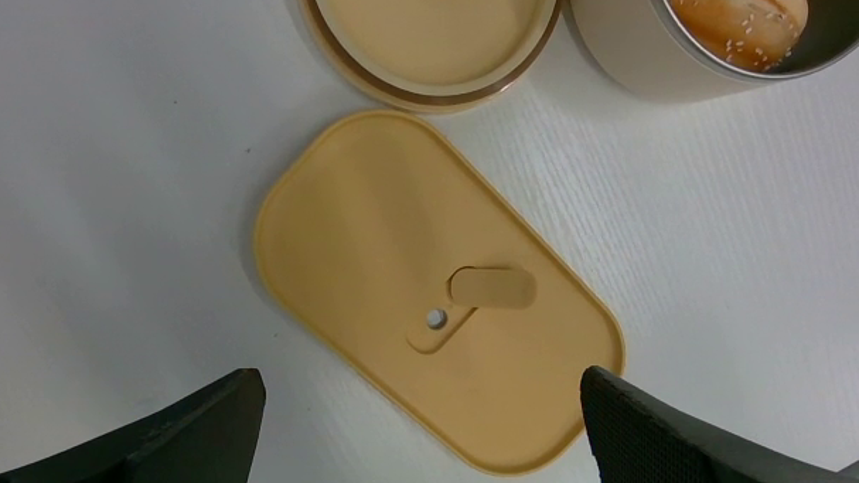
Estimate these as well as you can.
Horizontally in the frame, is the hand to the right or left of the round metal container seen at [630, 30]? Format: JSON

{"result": "left"}

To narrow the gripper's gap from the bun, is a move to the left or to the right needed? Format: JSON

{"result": "right"}

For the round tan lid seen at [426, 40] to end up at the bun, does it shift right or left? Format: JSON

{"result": "right"}

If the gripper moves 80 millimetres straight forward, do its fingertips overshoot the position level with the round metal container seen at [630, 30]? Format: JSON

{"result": false}

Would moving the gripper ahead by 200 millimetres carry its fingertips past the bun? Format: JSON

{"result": true}

